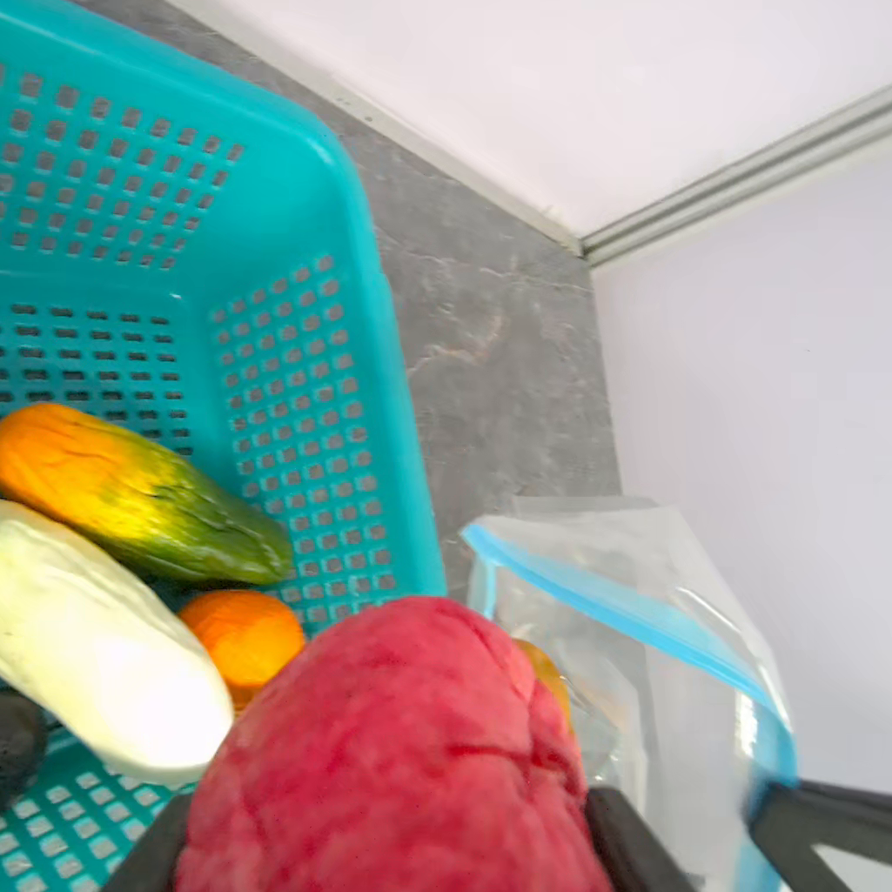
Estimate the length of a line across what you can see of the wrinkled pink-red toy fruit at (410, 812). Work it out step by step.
Real size ≈ 4.7 cm
Opposite edges: (191, 812), (581, 812)
Size in the image = 581 − 191 = 390 px
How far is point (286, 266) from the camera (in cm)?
27.8
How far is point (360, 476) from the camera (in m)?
0.27
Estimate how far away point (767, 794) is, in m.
0.17
